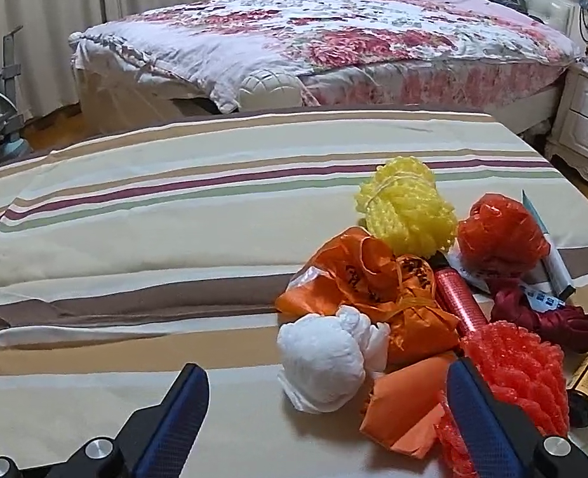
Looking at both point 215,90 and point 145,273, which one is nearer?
point 145,273

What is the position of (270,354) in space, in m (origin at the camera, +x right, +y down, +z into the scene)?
(-0.012, 0.057, 0.187)

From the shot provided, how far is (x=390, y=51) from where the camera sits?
0.72m

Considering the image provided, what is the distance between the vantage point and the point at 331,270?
188 mm

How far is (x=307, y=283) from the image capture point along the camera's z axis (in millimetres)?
200

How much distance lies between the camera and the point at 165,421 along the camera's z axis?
0.08m

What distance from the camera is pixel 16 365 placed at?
17.8 cm

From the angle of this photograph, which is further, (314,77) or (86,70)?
(86,70)

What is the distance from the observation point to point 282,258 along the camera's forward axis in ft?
0.79

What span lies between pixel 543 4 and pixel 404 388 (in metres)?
2.31

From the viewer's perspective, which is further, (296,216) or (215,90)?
(215,90)

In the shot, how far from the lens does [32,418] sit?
0.15 metres

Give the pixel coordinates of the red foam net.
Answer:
(525, 373)

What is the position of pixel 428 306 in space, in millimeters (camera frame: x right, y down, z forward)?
(60, 29, 164)

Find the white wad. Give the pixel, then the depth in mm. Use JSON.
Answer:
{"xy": [322, 364], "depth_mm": 145}

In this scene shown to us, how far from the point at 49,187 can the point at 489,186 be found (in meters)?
0.41

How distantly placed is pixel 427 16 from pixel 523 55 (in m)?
0.40

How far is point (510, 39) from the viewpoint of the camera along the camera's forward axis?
1.05 m

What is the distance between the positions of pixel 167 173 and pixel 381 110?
0.25 meters
